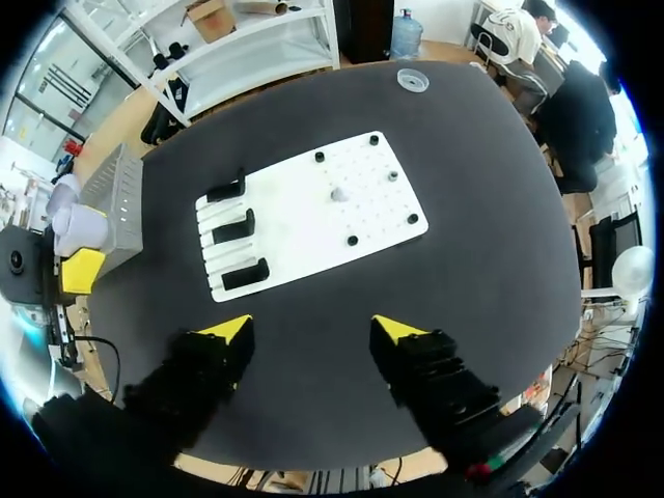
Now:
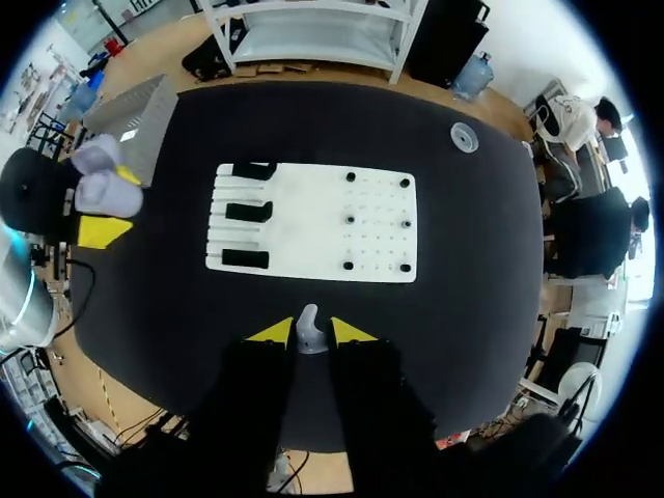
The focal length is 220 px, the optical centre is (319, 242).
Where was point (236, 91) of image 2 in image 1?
[190, 132]
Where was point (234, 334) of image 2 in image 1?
[267, 360]
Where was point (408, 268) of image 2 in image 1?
[415, 218]
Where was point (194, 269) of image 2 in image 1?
[204, 307]
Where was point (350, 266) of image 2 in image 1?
[354, 240]
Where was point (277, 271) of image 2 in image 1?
[284, 277]
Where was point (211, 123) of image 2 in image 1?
[177, 170]
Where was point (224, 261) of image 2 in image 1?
[227, 287]
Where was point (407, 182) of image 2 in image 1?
[375, 138]
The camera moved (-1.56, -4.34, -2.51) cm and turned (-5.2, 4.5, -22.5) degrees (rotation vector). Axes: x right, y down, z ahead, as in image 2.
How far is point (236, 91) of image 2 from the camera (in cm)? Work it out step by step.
Same point in image 1: (190, 132)
Lens distortion: too large to triangulate
Estimated depth ≈ 32.2 cm
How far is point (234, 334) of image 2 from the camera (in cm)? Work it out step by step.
Same point in image 1: (267, 360)
Lens distortion: too large to triangulate
Estimated depth ≈ 28.3 cm
